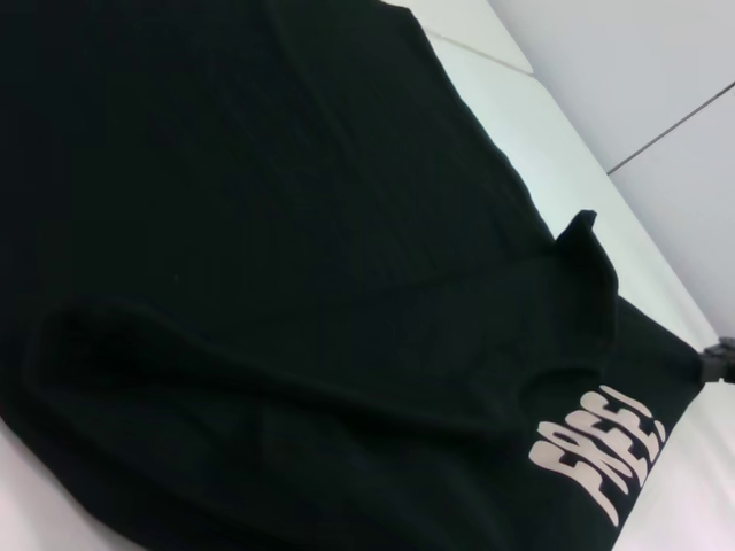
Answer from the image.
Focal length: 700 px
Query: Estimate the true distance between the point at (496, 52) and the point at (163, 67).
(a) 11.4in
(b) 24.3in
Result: (b) 24.3in
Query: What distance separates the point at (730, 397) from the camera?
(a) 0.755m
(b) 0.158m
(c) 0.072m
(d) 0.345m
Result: (a) 0.755m
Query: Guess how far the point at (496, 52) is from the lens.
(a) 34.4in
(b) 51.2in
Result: (a) 34.4in
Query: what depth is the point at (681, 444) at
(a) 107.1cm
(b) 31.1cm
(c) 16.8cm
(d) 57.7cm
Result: (d) 57.7cm
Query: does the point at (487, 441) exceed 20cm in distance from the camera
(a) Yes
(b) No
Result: (a) Yes
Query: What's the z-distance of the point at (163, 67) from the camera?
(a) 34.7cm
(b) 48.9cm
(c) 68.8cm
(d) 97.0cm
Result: (a) 34.7cm
